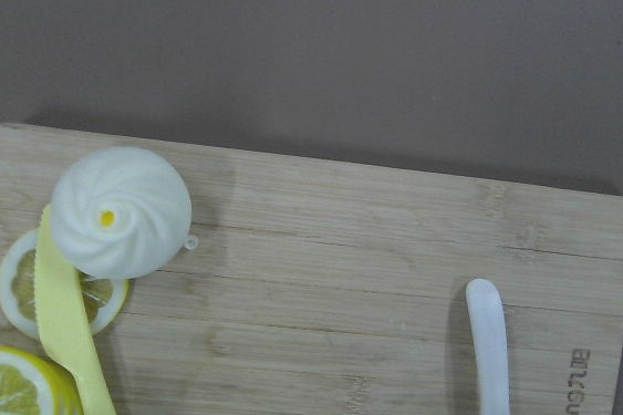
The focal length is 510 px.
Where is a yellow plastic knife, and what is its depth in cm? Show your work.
Position in the image: (62, 322)
Opposite edges: (40, 336), (88, 322)
Size in the image = √((88 - 40)² + (336 - 322)²) = 50 px
Real size ≈ 2.2 cm
Depth = focal length × real size / size in the image = 510 × 2.2 / 50 = 22.4 cm
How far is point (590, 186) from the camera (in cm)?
29.1
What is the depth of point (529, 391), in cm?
28.0
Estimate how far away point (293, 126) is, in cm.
27.2
